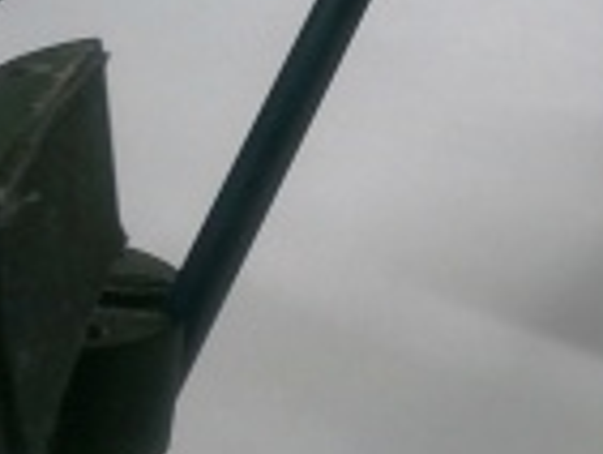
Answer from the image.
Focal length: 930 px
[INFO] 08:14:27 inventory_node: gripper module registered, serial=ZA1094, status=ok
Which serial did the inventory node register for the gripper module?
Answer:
ZA1094
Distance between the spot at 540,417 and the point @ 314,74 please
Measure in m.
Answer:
I get 0.162 metres.
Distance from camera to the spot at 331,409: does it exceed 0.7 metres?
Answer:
no
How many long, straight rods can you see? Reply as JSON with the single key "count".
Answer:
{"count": 1}
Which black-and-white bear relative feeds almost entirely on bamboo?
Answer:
The giant panda
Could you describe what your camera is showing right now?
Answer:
A dark, straight rod with a bluish tint slants up from the dark, worn-looking parts at the left, which are probably my gripper, and runs out of the top of the view. Behind it is a plain, blurry grey background with a darker shadowy patch toward the right.
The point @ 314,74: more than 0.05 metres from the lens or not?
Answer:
yes
